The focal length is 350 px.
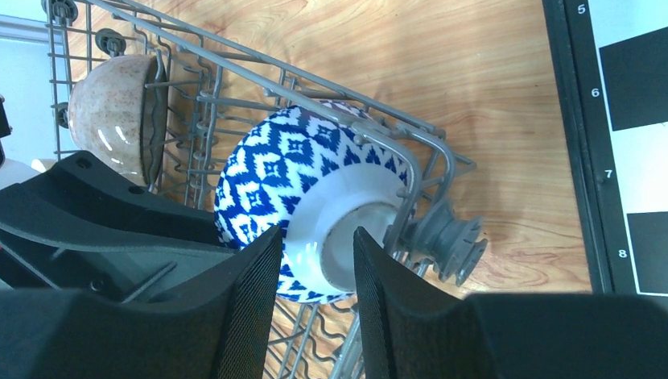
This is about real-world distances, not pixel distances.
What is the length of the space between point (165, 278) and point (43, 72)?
2.260ft

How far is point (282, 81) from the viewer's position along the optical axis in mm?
278

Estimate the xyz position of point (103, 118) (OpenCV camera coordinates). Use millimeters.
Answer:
(-201, -62, 297)

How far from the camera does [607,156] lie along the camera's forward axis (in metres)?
0.148

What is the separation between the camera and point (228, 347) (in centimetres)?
7.1

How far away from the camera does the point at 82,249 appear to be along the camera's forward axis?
15.5 centimetres

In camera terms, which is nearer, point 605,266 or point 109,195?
point 605,266

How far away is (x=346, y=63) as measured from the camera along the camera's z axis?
9.71 inches

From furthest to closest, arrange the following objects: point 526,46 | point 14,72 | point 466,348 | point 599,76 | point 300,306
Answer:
point 14,72 → point 300,306 → point 526,46 → point 599,76 → point 466,348

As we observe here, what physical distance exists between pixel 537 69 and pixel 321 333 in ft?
0.850

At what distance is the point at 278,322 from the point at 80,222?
229 mm

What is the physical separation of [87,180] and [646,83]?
262mm

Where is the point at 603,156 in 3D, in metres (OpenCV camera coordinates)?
(0.116, -0.014, 0.149)

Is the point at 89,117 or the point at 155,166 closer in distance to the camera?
the point at 89,117

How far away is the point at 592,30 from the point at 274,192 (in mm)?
151

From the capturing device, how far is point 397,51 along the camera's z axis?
221mm

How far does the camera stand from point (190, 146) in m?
0.399

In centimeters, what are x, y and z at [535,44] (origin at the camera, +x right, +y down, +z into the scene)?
(10.2, -7.3, 17.4)

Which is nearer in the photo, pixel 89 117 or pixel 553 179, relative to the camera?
pixel 553 179

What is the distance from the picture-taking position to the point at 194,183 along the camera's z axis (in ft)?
1.325

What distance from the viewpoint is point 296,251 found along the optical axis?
153 mm

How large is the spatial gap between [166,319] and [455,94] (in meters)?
0.197

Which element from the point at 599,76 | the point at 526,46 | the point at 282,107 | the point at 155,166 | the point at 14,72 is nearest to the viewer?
the point at 599,76
